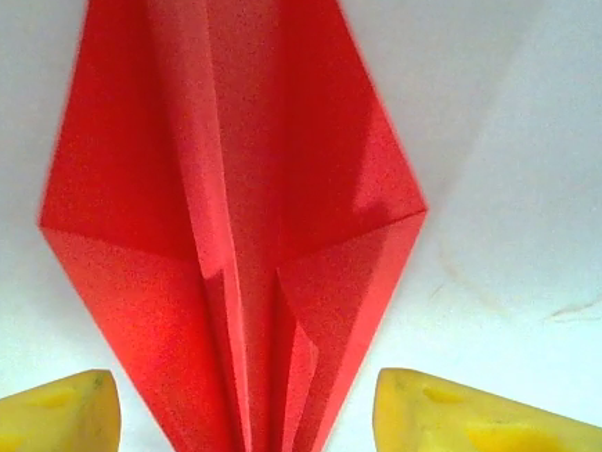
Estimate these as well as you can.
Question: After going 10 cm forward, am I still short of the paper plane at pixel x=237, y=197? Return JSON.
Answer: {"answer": false}

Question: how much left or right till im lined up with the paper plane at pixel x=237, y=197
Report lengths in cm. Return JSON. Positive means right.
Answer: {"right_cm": -0.2}

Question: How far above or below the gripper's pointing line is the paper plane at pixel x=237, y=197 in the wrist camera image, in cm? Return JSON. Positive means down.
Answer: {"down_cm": -0.9}

